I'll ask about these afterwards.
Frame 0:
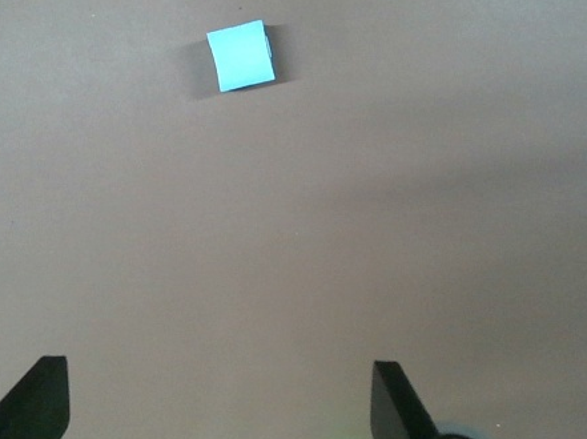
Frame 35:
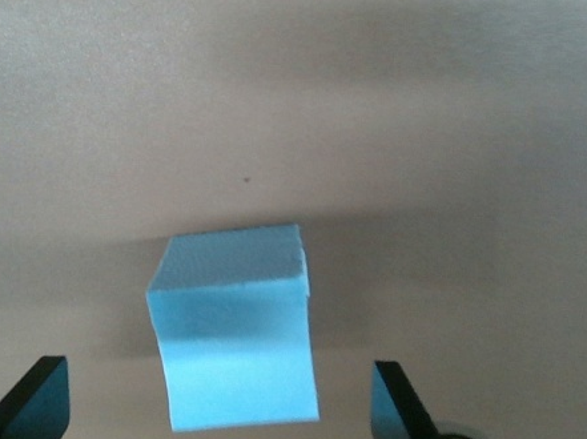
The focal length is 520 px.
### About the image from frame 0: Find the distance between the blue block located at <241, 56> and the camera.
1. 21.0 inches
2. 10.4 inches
1

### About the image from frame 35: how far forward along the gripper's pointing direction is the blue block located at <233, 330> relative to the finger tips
0.9 inches

